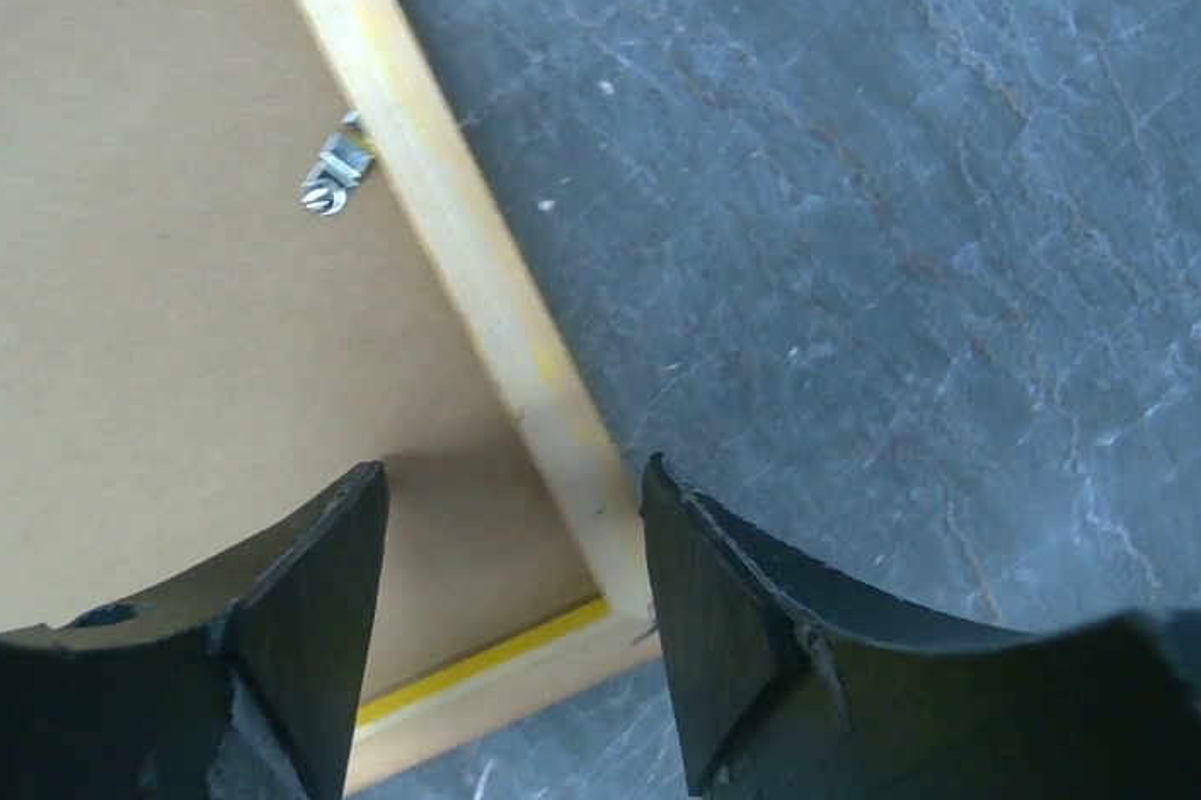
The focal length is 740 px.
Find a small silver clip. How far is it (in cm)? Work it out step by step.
Pixel: (346, 154)
Endpoints: (310, 211), (363, 130)
Apparent span = √((363 - 310)² + (211 - 130)²) = 97 px
Actual span ≈ 1.9 cm
Distance from the camera = focal length × actual span / apparent span = 740 × 1.9 / 97 = 14.5 cm
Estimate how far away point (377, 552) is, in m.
0.135
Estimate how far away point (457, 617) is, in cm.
16.9
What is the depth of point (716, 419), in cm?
16.7
